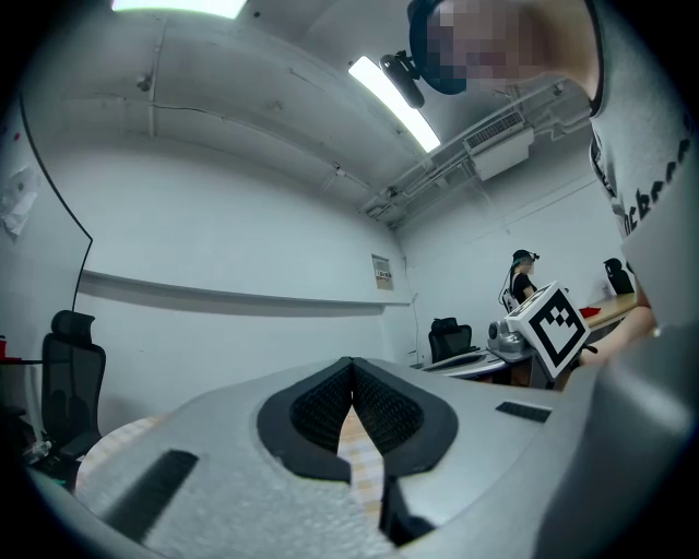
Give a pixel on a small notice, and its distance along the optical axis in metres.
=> (381, 272), 2.3 metres
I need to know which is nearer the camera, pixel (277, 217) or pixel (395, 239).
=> pixel (277, 217)
